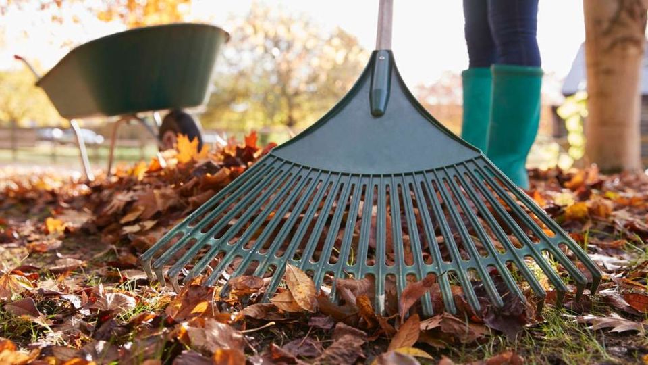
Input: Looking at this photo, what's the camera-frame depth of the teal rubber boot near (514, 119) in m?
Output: 2.58 m.
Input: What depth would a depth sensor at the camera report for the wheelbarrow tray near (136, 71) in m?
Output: 3.60 m.
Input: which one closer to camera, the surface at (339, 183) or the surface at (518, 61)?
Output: The surface at (339, 183).
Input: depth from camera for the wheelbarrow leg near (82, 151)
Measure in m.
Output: 4.05 m.
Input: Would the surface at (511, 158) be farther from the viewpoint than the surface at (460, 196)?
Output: Yes.
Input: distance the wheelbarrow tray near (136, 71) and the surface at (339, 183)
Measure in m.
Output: 1.76 m.
